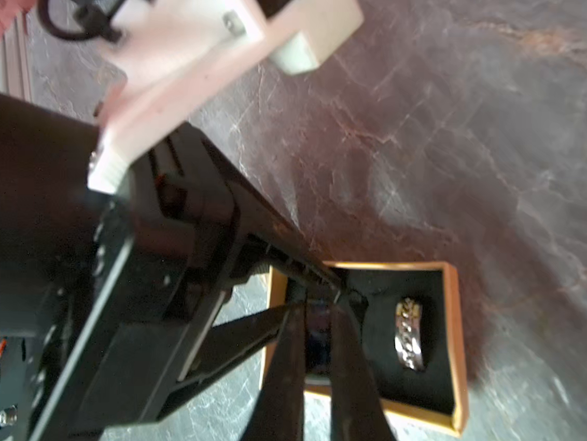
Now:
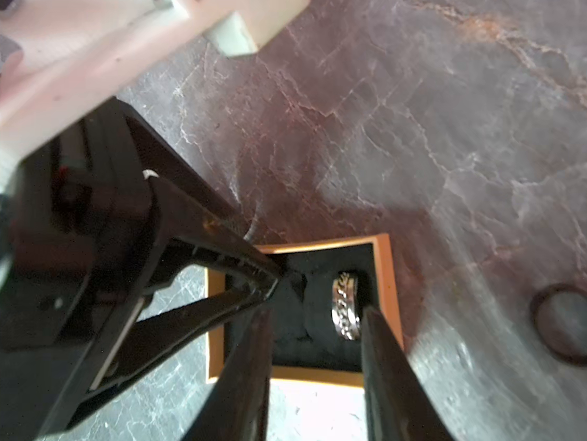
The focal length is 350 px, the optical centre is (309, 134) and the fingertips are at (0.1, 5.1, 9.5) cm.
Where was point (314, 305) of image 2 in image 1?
[374, 328]
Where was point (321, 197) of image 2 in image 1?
[385, 224]
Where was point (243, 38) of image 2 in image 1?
[306, 55]
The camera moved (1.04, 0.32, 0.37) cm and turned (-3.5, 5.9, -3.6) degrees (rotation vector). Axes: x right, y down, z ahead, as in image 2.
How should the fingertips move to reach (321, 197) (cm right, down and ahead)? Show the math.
Match in image 1: (385, 224)
Lens distortion: small
Without the rotation = (385, 224) rotated by (3.5, -5.9, 3.6) degrees = (342, 204)
Disparity in x = 342 - 321 = 21 px
Pixels from centre = 342 - 309 = 33 px
Depth = (focal length * move right - pixels from centre * move ahead) / disparity = (350 * 1.04 - 33 * 0.37) / 21 = (364 - 12.21) / 21 = 351.79 / 21 = 16.8 cm
Right of the camera: about 0.6 cm
Down from the camera: about 2.8 cm
From the fingertips = (right, down, depth) - fingertips = (0.6, 2.8, 16.8) - (0.1, 5.1, 9.5) = (0.5, -2.3, 7.3) cm
Would closing now pinch that exact spot? no
